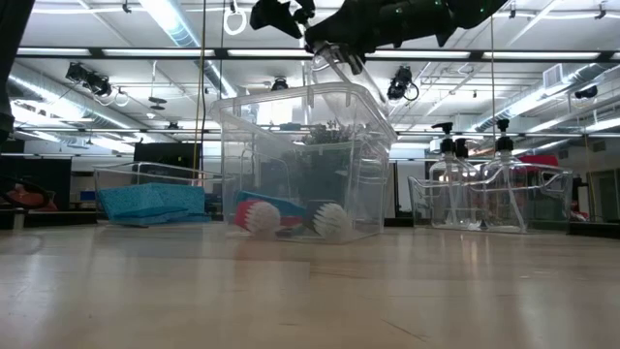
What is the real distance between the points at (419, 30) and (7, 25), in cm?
54.7
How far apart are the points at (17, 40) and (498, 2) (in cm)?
66.1
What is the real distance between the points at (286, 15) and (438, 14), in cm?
22.9
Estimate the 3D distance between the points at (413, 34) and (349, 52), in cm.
9.7
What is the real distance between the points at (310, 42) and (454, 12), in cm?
21.9
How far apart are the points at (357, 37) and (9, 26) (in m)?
0.465
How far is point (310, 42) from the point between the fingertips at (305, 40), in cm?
1.6
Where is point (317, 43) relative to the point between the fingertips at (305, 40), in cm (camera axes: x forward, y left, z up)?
1.5, -1.8, 0.2
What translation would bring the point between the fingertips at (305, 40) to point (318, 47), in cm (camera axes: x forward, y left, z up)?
1.3, -1.9, -0.6
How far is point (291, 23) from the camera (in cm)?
50.0
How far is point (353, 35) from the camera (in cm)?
43.9
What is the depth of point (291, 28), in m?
0.496
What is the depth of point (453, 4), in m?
0.461
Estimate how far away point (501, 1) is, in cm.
45.8
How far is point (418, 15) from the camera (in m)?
0.453
